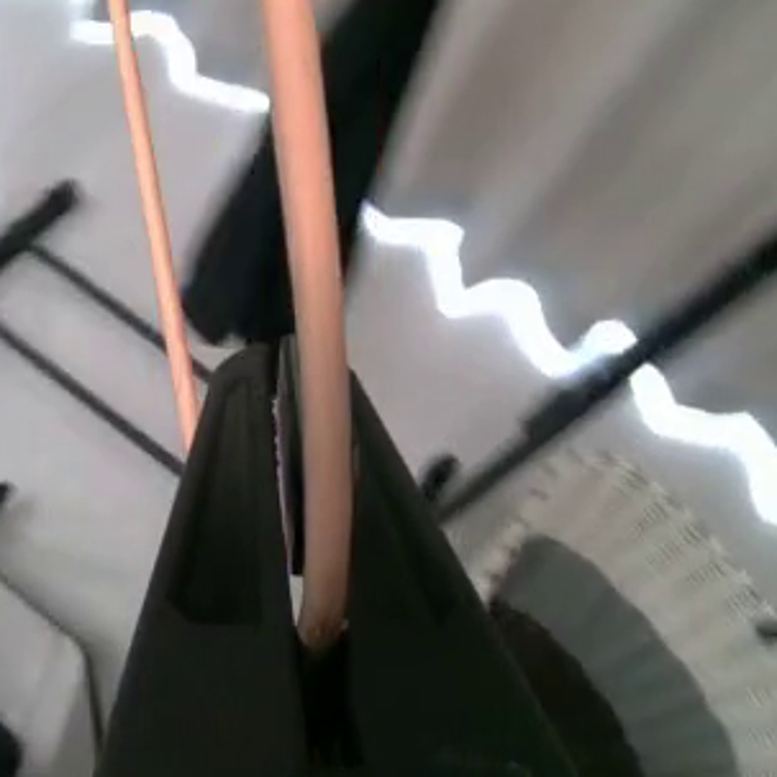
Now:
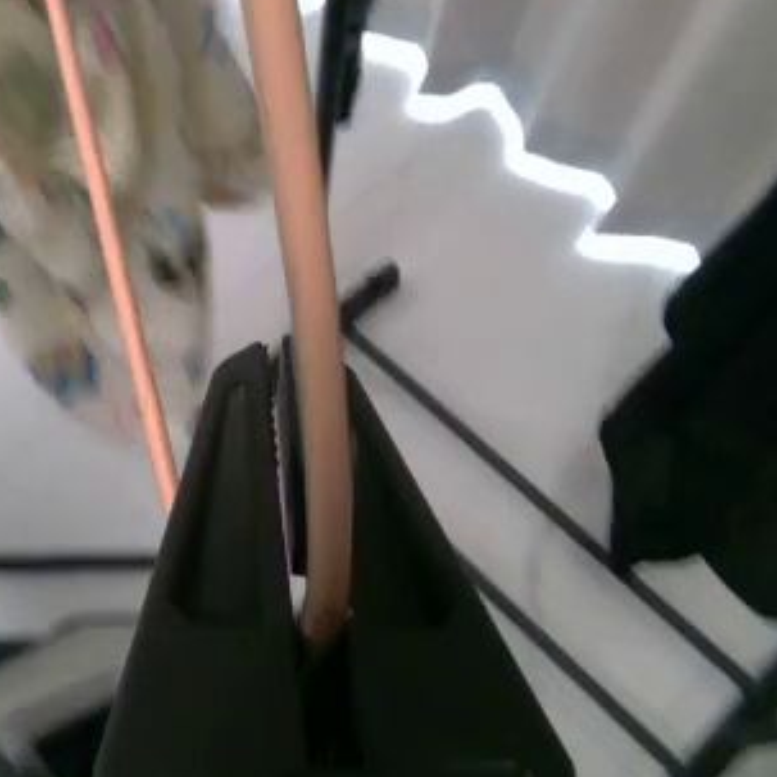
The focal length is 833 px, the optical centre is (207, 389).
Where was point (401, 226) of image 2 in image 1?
[77, 147]
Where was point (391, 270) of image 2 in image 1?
[67, 188]
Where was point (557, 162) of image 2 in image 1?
[226, 83]
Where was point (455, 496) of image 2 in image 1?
[142, 388]
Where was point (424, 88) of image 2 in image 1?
[93, 15]
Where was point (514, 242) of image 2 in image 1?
[183, 156]
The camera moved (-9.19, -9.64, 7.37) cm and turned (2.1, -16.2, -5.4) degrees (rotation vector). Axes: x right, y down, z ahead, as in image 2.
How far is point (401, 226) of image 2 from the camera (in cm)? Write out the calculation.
Same point in image 1: (77, 147)
Lens distortion: small
Corrected for the turn = (77, 147) rotated by (-2.1, 16.2, 5.4) degrees = (336, 180)
Shift in x = 336 - 401 = -65 px
Pixels from centre = 336 - 207 = 129 px
Depth = (focal length * move right - pixels from centre * move ahead) / shift = (833 * (-9.19) - 129 * 7.37) / (-65) = (-7655.27 - 950.73) / (-65) = -8606 / (-65) = 132.4 cm
